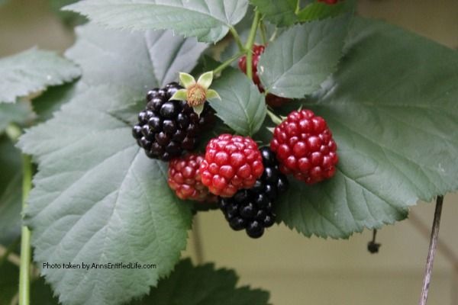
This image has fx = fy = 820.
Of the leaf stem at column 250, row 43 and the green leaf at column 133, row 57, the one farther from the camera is the green leaf.
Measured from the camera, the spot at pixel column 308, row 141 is 0.210 meters away.
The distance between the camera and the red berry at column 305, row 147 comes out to 0.209 meters.
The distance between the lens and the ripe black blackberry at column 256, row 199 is 0.216 meters.
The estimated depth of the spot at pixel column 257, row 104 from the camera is 0.215 meters.
